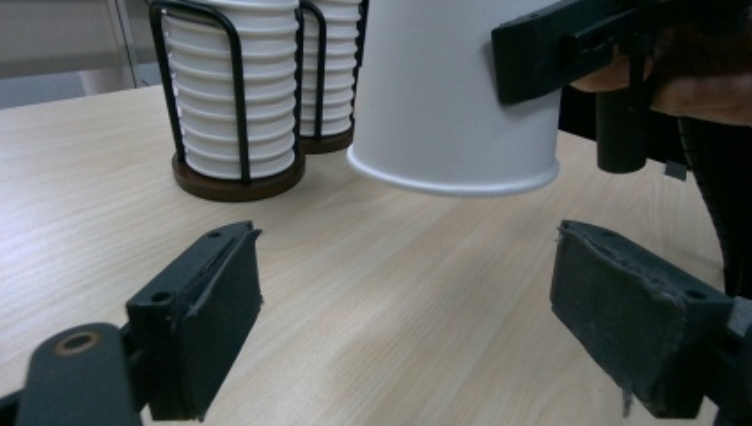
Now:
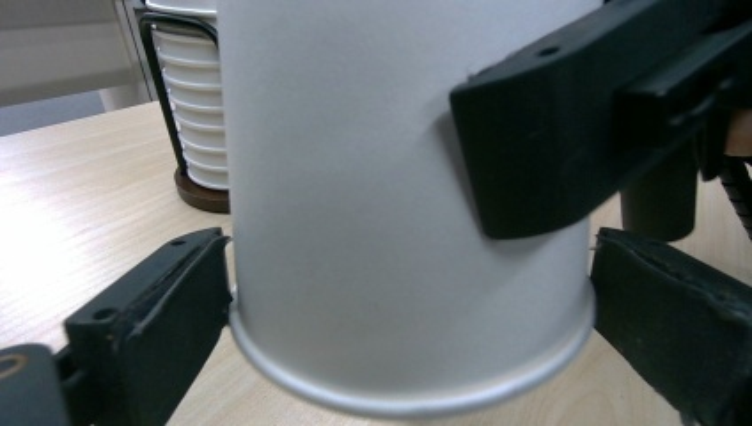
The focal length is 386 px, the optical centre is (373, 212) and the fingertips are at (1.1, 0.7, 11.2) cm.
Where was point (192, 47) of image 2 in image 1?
[202, 34]
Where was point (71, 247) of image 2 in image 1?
[66, 227]
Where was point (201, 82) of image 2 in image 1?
[208, 70]
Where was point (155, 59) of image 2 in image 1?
[162, 44]
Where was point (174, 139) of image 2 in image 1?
[175, 124]
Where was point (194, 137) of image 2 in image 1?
[195, 124]
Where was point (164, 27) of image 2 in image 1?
[174, 13]
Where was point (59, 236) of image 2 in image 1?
[52, 215]
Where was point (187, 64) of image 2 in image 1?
[195, 51]
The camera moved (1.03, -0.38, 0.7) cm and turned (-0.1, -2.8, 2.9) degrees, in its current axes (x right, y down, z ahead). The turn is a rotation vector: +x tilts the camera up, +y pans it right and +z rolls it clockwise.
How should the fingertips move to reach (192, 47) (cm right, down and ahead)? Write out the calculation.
Match in image 1: (202, 34)
Lens distortion: small
Without the rotation = (202, 34) rotated by (0.1, 2.8, -2.9) degrees = (215, 45)
Disparity in x = 215 - 192 = 23 px
Pixels from centre = 215 - 373 = -158 px
Depth = (focal length · move right - pixels from centre · move ahead) / disparity = (386 · 1.03 - (-158) · 0.7) / 23 = (397.58 - (-110.6)) / 23 = 508.18 / 23 = 22.1 cm
Right of the camera ≈ -10.5 cm
Down from the camera ≈ -9.6 cm
Offset = (right, down, depth) - fingertips = (-10.5, -9.6, 22.1) - (1.1, 0.7, 11.2) = (-11.6, -10.3, 10.9) cm
Between the fingers? no
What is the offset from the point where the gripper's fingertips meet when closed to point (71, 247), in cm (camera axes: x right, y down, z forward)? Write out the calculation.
Match in image 1: (66, 227)
Lens distortion: small
Without the rotation = (66, 227) rotated by (0.1, 2.8, -2.9) degrees = (97, 240)
Disparity in x = 97 - 71 = 26 px
Pixels from centre = 97 - 373 = -276 px
Depth = (focal length · move right - pixels from centre · move ahead) / disparity = (386 · 1.03 - (-276) · 0.7) / 26 = (397.58 - (-193.2)) / 26 = 590.78 / 26 = 22.7 cm
Right of the camera ≈ -18.0 cm
Down from the camera ≈ 2.1 cm
Offset = (right, down, depth) - fingertips = (-18.0, 2.1, 22.7) - (1.1, 0.7, 11.2) = (-19.1, 1.4, 11.5) cm
Between the fingers? no
